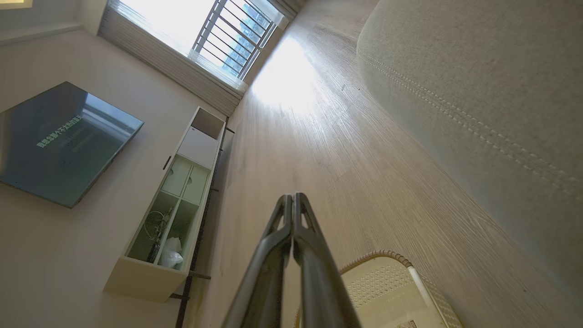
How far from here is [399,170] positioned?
62.7 centimetres

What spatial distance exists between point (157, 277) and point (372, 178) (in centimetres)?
121.5

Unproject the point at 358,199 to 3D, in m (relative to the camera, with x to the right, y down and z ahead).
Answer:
(0.208, 0.110, 0.697)

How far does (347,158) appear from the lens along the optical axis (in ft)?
2.730

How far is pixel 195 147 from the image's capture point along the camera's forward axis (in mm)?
2011

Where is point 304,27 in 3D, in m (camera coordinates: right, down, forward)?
(0.142, -1.392, 2.276)

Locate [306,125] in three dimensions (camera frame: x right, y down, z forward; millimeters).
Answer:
(86, -213, 1234)

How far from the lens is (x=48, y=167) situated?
4.414 ft

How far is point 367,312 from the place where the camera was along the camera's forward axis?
482 millimetres

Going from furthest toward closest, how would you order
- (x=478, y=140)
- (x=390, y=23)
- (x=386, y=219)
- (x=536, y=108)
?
1. (x=386, y=219)
2. (x=390, y=23)
3. (x=478, y=140)
4. (x=536, y=108)

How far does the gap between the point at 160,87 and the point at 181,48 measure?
0.631 metres

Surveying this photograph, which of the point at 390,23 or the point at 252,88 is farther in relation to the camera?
the point at 252,88

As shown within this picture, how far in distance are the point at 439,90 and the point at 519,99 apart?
6.8cm

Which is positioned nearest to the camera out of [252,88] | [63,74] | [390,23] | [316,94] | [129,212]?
[390,23]

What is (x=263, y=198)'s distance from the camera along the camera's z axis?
49.68 inches

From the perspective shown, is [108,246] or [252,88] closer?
[108,246]

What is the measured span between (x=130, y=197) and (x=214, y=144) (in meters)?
0.849

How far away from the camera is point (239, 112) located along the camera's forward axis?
3.141 m

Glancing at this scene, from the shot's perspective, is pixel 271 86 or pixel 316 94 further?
pixel 271 86

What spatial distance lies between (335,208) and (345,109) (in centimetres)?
45.3

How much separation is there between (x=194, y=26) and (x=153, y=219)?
2.757 meters

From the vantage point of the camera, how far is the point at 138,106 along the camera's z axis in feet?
7.903

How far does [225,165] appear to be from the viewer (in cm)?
234.7
